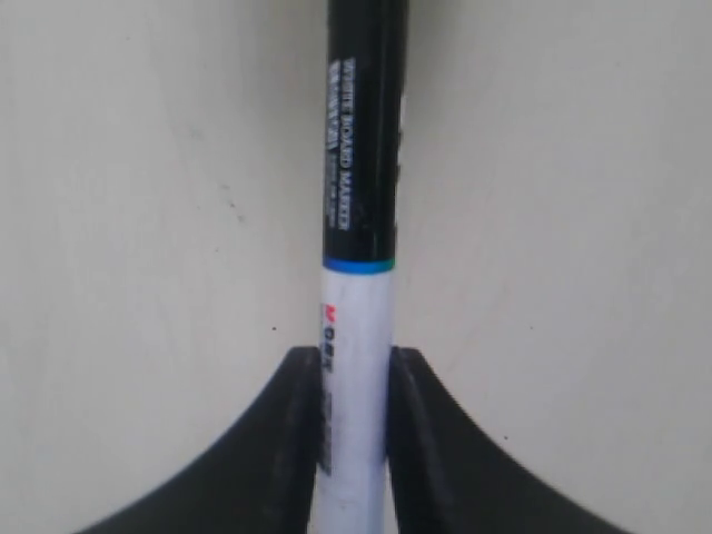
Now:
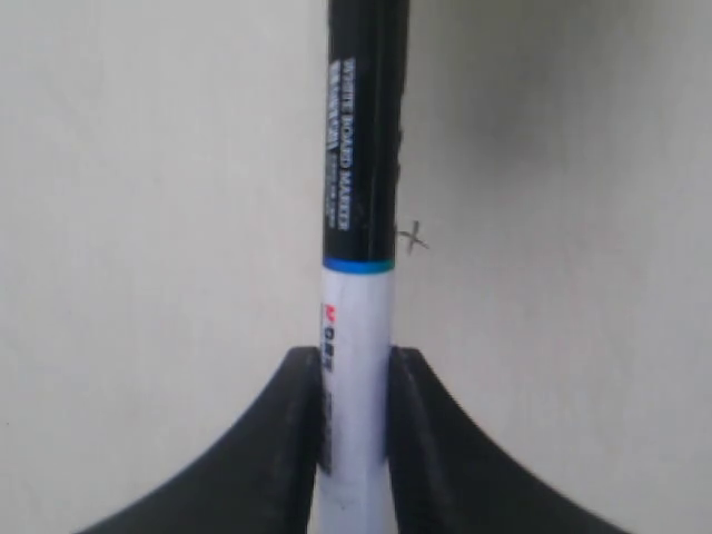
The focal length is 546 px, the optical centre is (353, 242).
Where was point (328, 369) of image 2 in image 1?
moved
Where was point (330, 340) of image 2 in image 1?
moved
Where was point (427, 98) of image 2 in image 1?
out of view
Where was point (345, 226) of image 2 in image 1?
moved
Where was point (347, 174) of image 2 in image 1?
moved
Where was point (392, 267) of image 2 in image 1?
moved
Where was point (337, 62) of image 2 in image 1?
moved
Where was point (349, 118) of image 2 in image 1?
moved
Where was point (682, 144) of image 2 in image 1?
out of view
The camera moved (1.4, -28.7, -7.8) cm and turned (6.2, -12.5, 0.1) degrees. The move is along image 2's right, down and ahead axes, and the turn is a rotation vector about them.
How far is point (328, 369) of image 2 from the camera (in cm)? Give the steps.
Same point in image 1: it moved, so can't triangulate
Depth by eye ~ 10.3 cm
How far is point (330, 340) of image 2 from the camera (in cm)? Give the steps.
Same point in image 1: it moved, so can't triangulate
Depth by eye ~ 10.2 cm
